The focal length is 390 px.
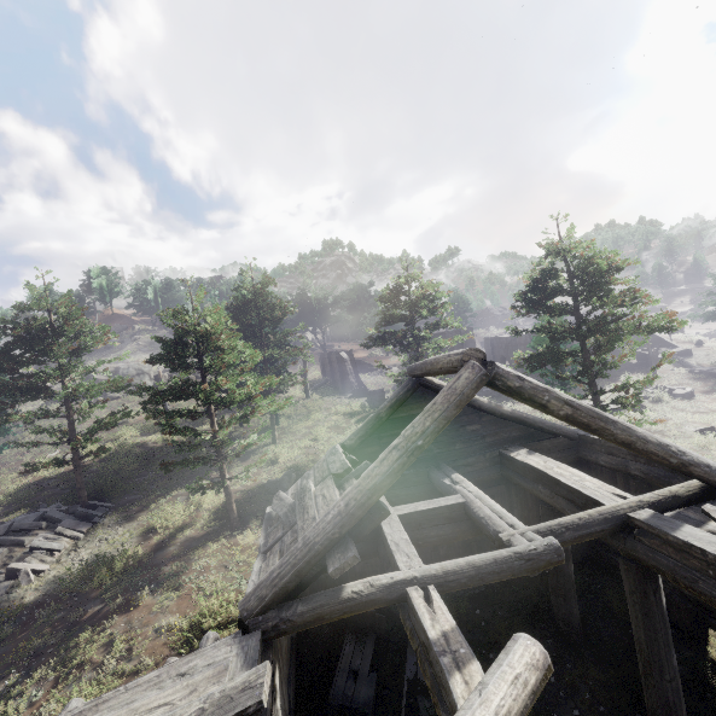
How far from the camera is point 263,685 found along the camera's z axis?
410cm

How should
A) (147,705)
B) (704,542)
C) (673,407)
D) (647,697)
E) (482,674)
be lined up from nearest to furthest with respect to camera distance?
(482,674), (147,705), (704,542), (647,697), (673,407)

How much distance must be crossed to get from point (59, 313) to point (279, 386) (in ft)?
43.7

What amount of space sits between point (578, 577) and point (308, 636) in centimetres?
753

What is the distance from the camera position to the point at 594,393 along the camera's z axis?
1542 cm

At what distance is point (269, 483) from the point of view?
19236 mm

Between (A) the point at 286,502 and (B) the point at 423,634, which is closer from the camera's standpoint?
(B) the point at 423,634

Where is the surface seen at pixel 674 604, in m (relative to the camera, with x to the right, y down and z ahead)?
(7.52, 5.86, 9.43)

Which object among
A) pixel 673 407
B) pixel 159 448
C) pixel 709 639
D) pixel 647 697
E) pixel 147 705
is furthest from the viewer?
pixel 673 407

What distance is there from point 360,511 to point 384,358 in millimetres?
54424

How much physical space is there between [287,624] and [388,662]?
17.1ft

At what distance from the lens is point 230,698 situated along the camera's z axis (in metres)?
4.13

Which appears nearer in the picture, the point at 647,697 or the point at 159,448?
the point at 647,697

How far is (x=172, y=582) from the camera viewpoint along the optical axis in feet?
41.1

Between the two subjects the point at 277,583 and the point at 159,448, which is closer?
the point at 277,583

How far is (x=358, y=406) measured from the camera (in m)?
32.0

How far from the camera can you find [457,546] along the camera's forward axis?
36.6ft

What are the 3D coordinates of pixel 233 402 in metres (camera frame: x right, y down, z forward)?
(-4.91, 1.76, 15.16)

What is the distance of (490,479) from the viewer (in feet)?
36.2

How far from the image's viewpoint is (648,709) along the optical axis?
283 inches

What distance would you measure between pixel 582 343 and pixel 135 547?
20.1 meters

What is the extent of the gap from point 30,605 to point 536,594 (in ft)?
51.4

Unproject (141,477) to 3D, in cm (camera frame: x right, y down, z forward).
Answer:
(-1239, 684, 2201)
